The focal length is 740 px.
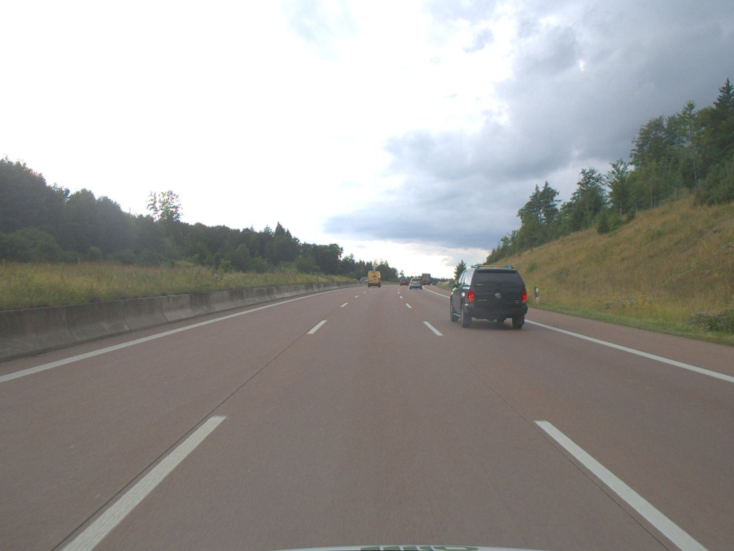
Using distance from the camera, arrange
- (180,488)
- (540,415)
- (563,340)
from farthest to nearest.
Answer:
(563,340) → (540,415) → (180,488)

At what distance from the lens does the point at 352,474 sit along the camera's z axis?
228 inches

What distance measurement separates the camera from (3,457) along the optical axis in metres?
6.27

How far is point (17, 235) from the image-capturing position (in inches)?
2840

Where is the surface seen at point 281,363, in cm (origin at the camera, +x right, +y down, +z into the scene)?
(-148, 145, 1286)

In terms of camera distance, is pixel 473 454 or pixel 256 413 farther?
pixel 256 413

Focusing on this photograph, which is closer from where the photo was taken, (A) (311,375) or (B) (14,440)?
(B) (14,440)

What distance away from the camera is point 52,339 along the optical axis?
14753 millimetres

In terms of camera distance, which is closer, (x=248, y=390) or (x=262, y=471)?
(x=262, y=471)

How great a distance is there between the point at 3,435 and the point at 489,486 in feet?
15.3

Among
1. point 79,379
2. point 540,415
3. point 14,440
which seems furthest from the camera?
point 79,379

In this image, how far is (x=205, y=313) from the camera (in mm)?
27745

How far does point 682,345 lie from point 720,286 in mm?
14917

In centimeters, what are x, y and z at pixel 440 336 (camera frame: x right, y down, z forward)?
(189, 150, 1906)

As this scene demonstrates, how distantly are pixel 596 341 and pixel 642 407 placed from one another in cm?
930

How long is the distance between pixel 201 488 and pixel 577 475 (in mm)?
2829

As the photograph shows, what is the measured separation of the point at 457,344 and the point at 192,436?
10.6 meters

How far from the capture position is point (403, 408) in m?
8.65

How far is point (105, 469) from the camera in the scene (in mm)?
5846

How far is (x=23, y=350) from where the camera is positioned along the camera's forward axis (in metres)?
13.4

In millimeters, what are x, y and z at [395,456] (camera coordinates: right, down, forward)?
(241, 1466, 6313)

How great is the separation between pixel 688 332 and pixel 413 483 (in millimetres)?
17402

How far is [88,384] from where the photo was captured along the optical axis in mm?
10309
